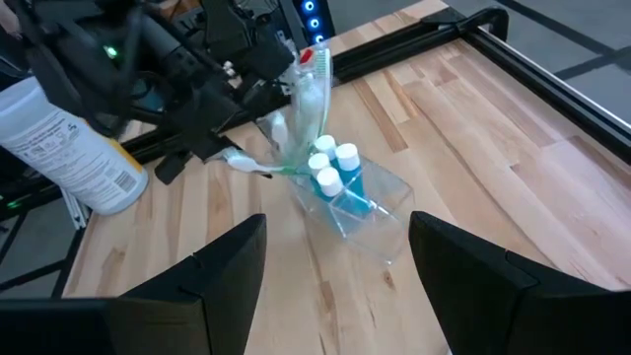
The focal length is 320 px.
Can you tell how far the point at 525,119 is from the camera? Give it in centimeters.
around 40.7 cm
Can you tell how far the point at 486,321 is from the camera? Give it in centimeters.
around 7.3 cm
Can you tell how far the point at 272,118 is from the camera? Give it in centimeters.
around 31.8 cm
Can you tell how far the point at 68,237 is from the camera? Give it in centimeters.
around 54.9 cm
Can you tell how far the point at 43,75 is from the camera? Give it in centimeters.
around 22.9 cm
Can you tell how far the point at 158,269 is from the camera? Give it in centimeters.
around 43.3 cm
